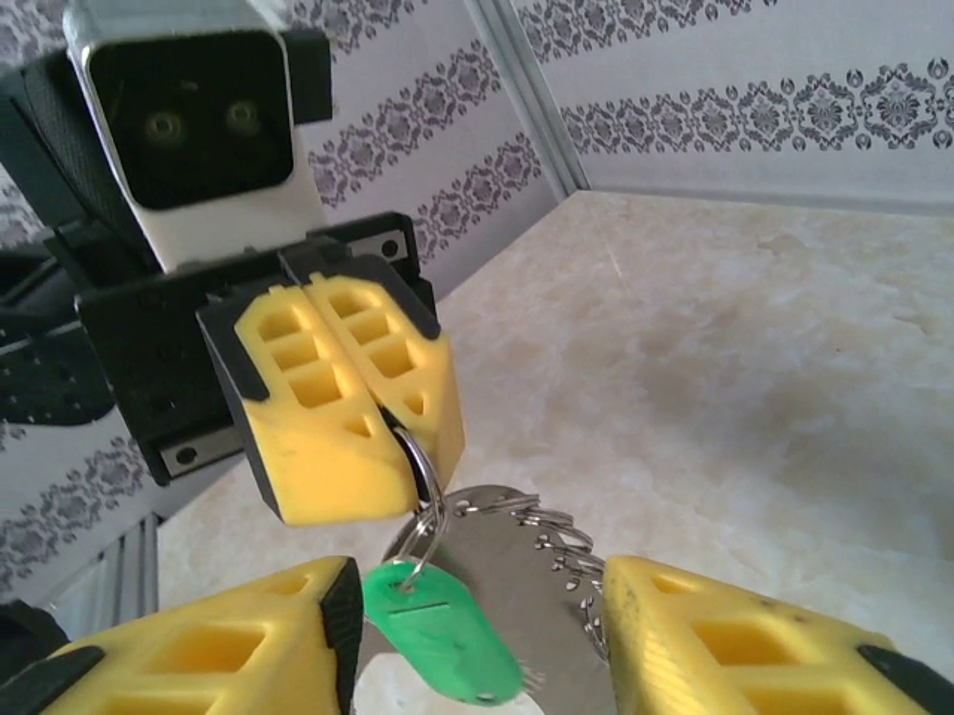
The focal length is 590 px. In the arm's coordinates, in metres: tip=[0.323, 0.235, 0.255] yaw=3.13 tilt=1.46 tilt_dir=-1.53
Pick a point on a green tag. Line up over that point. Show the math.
Green tag: at (433, 621)
Going straight down, the gripper lands: below the image
Offset right in the image ≈ -0.019 m
Offset up in the image ≈ 0.008 m
Image right, in the arm's axes = (cos(yaw), sin(yaw)) = (cos(3.13), sin(3.13)) = (-1.000, 0.012)
Image up, in the arm's axes = (-sin(yaw), cos(yaw)) = (-0.012, -1.000)
Move = offset right × image right + offset up × image up = -0.019 × (-1.000, 0.012) + 0.008 × (-0.012, -1.000) = (0.019, -0.008) m
New position = tip + move = (0.323, 0.235) + (0.019, -0.008) = (0.342, 0.227) m
Length of the move = √(0.019² + (-0.008)²) = 0.021 m
Lined up before the move (within 0.02 m)? 0.021 ≥ 0.02, so no
